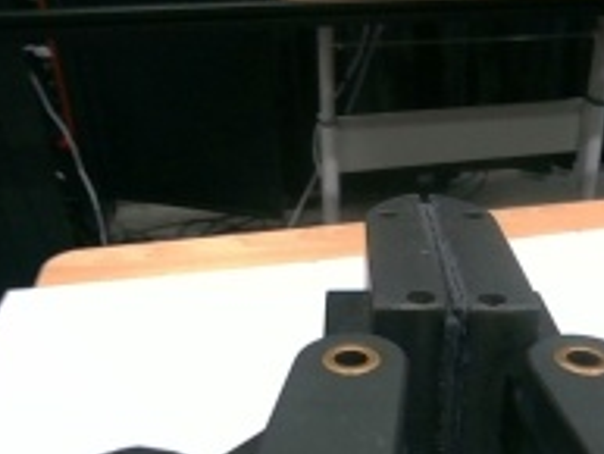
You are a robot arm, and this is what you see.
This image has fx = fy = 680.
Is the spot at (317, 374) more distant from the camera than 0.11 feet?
Yes
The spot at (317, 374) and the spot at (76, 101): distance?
7.5 feet
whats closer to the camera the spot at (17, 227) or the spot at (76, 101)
The spot at (17, 227)
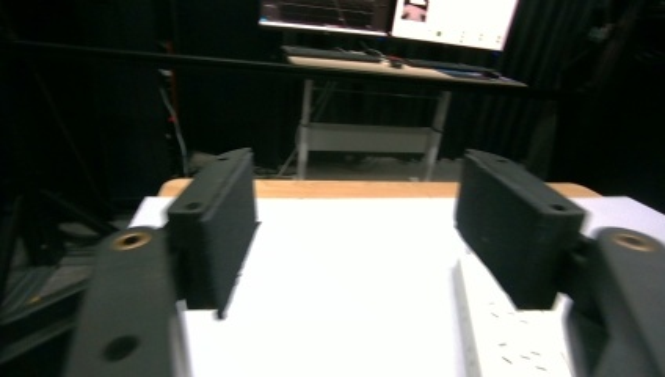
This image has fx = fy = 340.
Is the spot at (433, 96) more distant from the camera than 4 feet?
Yes
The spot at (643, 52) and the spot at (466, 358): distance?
4.9 feet
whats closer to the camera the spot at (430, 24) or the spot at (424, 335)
The spot at (424, 335)
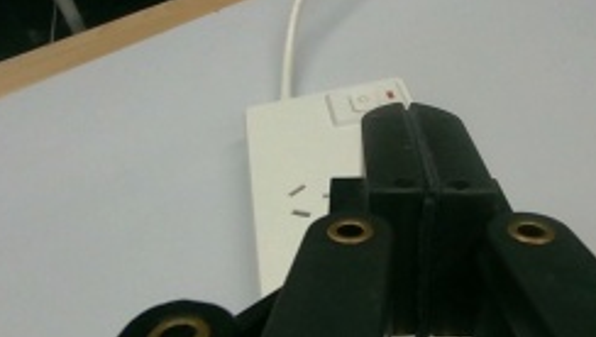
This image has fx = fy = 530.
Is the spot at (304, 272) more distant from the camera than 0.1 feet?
Yes
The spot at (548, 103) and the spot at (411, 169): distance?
0.7 feet
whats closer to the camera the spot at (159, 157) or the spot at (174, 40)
The spot at (159, 157)
